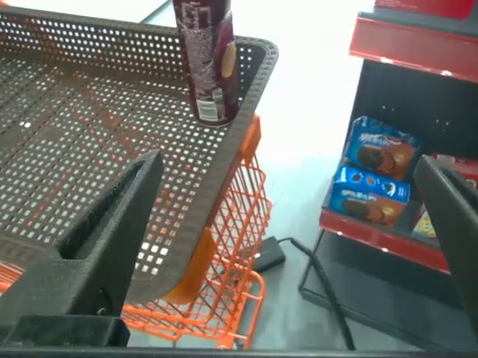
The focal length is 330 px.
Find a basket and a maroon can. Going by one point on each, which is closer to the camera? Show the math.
Basket: pixel (67, 95), depth ≈ 47.8 cm
Maroon can: pixel (204, 15), depth ≈ 28.8 cm
Compare the depths: 28.8 < 47.8
Closer to the camera: maroon can
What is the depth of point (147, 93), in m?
0.480
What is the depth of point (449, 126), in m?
0.642
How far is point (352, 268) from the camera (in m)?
0.988
